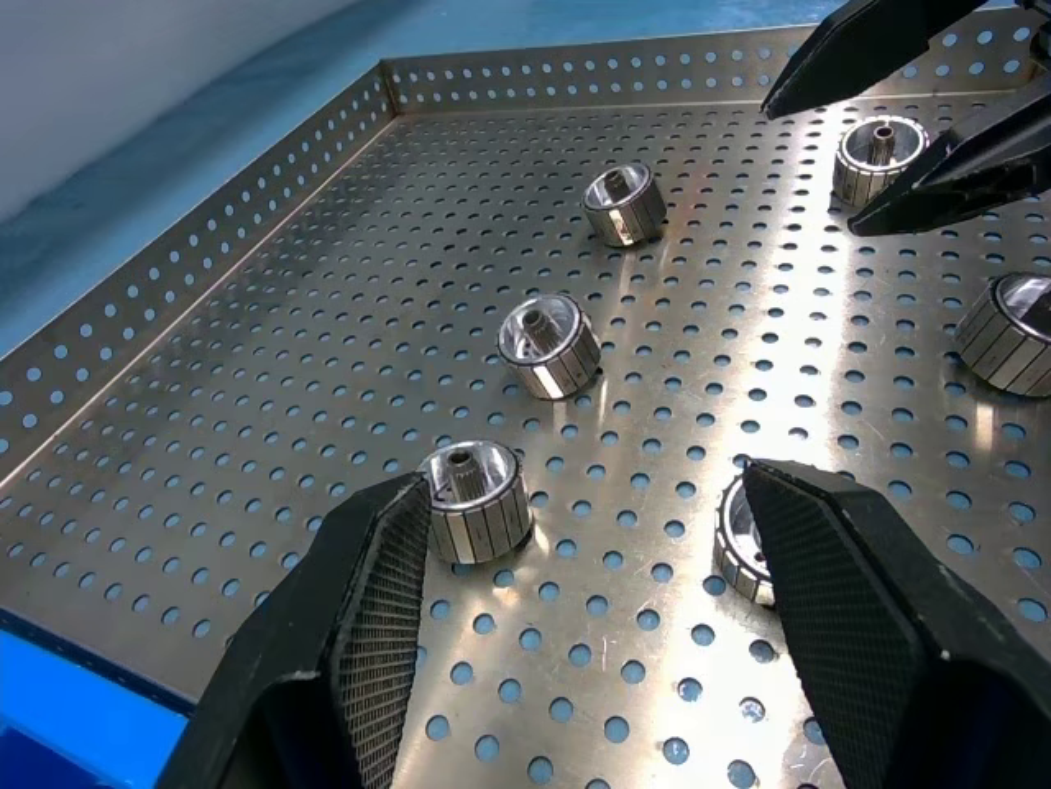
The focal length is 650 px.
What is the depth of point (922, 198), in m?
0.17
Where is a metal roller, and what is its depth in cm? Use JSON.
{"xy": [480, 505], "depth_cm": 21.1}
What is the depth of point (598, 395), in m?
0.27
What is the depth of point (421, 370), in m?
0.31
